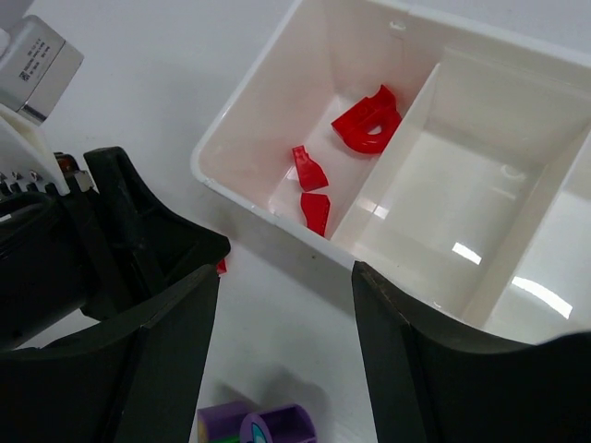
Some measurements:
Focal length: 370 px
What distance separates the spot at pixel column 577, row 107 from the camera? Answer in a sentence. Relative to the camera, the spot at pixel column 577, row 107 sits at a depth of 183 millimetres.
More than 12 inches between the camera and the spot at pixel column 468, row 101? no
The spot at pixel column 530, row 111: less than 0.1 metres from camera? no
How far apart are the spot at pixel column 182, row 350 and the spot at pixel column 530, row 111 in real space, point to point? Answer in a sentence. Between the spot at pixel column 182, row 350 and the spot at pixel column 530, row 111, the distance is 217 millimetres.
